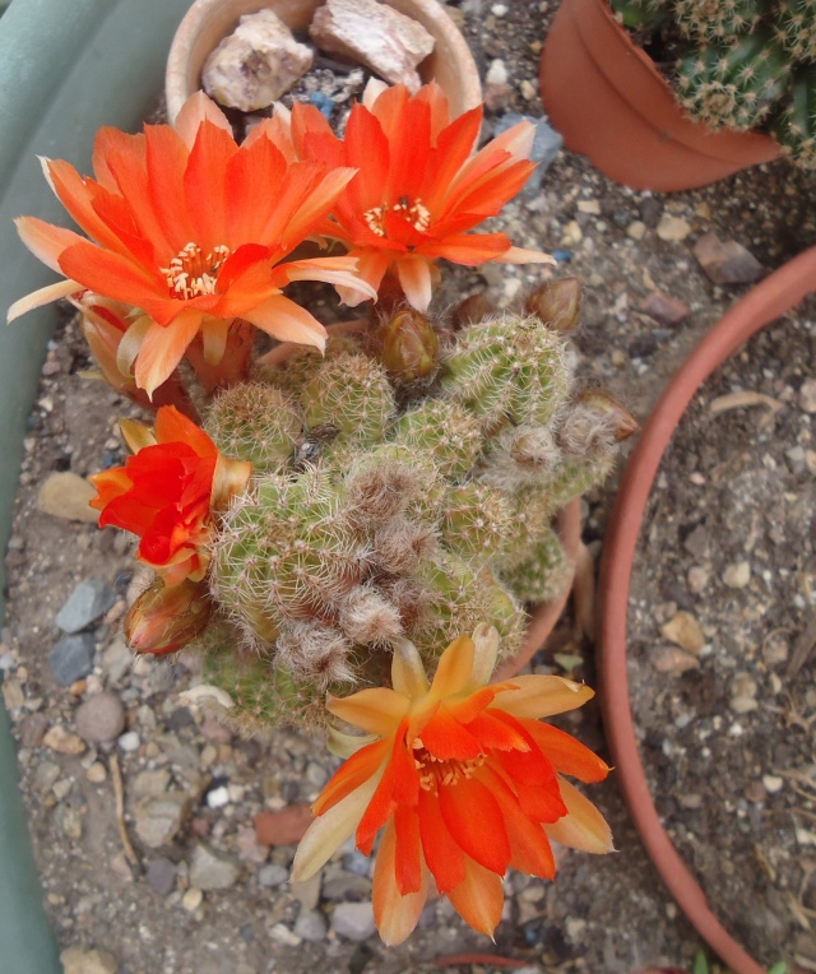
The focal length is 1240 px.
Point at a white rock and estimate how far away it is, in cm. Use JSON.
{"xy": [255, 63], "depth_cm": 33.1}
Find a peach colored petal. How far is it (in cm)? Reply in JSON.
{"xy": [390, 898], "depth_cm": 24.6}
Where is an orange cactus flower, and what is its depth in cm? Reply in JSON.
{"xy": [190, 235], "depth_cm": 25.8}
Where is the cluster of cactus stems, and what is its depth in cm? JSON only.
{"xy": [397, 500], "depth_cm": 25.4}
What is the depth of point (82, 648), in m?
0.334
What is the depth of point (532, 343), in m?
0.272
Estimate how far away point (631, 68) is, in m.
0.342
